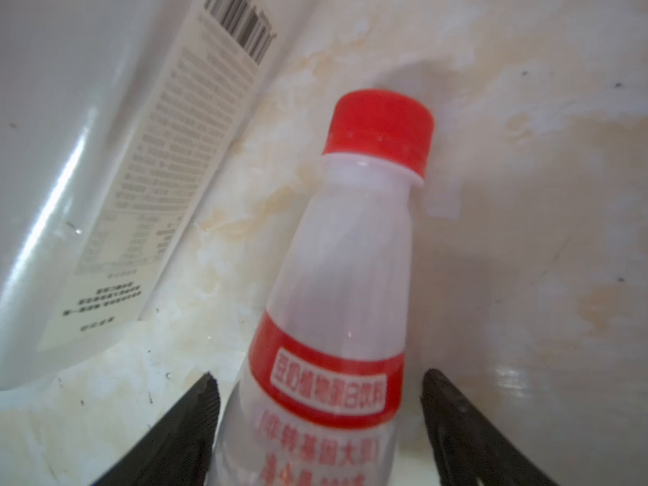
how far away is pixel (584, 38) from pixel (74, 158)
Answer in mm. Return JSON.
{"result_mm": 148}
How far away from the viewer does pixel (171, 69) sit, in mm? Return JSON.
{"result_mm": 70}
Find out if pixel (584, 38) is farther than 34mm from the camera
Return JSON.
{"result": true}
Compared with pixel (110, 448), is pixel (74, 158) closer to the camera? Return JSON.
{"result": true}
Can you tell if pixel (203, 361) is closer to the camera than pixel (9, 258)? Return JSON.
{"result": false}
What's the length of the vector from pixel (203, 361) to pixel (9, 258), in mm? Return JSON.
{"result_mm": 78}
depth of pixel (155, 353)
Answer in mm. Return JSON.
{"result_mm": 136}
What's the distance between pixel (171, 69) and pixel (155, 353), in mm? Return JSON.
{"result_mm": 123}
